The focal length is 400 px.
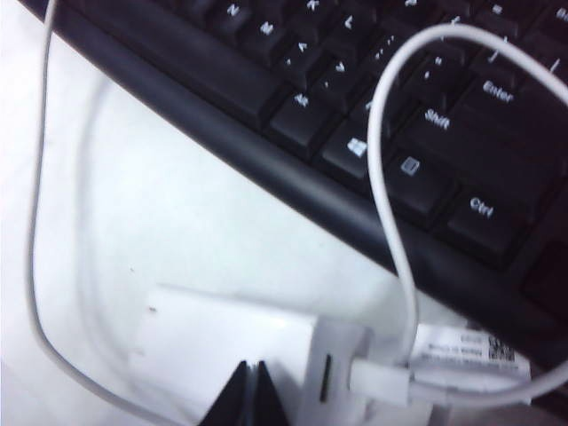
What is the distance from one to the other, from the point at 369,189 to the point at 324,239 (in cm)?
4.1

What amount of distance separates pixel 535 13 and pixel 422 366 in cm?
12.9

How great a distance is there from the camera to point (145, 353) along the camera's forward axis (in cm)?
13.3

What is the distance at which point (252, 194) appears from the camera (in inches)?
7.17

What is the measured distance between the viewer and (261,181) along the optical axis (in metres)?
0.15

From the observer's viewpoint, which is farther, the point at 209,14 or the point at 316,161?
the point at 209,14

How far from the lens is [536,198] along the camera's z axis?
0.405 ft

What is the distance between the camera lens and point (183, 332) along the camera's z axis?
12.7 centimetres

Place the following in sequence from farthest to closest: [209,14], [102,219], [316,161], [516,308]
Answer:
1. [102,219]
2. [209,14]
3. [316,161]
4. [516,308]

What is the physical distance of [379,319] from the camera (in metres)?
0.15

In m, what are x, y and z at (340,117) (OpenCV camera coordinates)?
(0.018, -0.033, 0.143)

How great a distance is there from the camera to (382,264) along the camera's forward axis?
0.453ft

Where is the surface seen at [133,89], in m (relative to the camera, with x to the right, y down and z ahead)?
(-0.069, -0.054, 0.179)

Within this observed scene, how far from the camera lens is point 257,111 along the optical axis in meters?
0.15

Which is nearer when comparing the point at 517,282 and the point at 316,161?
the point at 517,282

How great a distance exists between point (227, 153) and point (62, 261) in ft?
0.33

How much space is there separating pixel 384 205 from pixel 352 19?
83 millimetres
